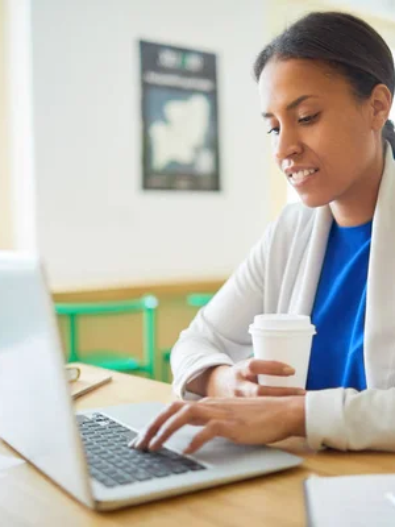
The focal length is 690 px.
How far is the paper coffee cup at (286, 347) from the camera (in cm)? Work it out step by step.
Opposite edges: (283, 313), (283, 387)
Physical span: about 10.7 cm
Span in the image = 387 - 313 = 74 px
Distance from the camera = focal length * physical span / span in the image = 690 * 10.7 / 74 = 99.8 cm
